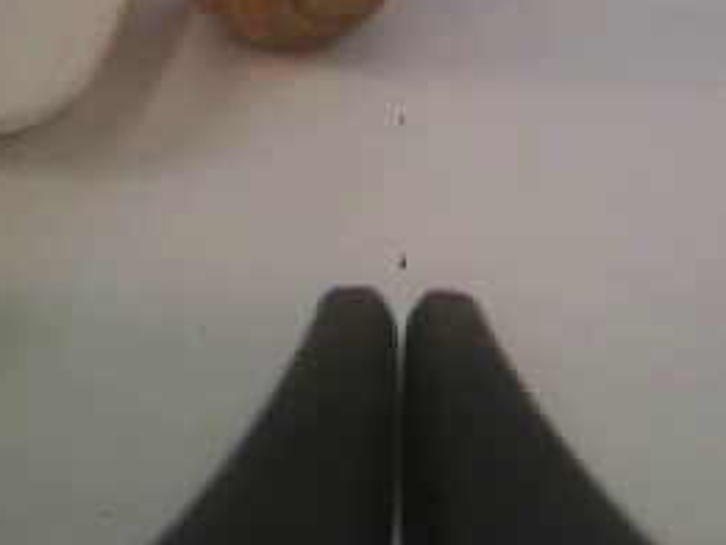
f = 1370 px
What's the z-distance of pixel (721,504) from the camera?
~29.7 cm.
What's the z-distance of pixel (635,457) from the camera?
~30.6 cm.
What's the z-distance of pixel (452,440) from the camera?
~9.3 cm.
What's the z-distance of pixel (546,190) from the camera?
~37.2 cm.
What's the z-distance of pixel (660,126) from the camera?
~38.9 cm.
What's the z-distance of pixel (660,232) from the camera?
~35.7 cm.
